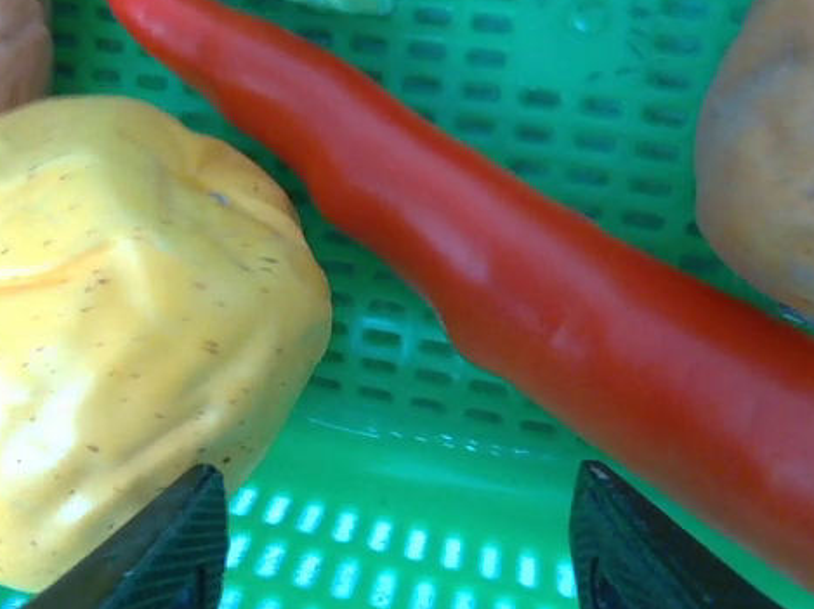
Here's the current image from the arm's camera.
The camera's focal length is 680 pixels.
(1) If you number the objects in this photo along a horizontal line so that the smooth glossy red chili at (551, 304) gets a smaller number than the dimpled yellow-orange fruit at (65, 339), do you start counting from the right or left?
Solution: Right.
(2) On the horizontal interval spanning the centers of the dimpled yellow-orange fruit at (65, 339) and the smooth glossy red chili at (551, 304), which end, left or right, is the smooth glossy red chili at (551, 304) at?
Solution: Right.
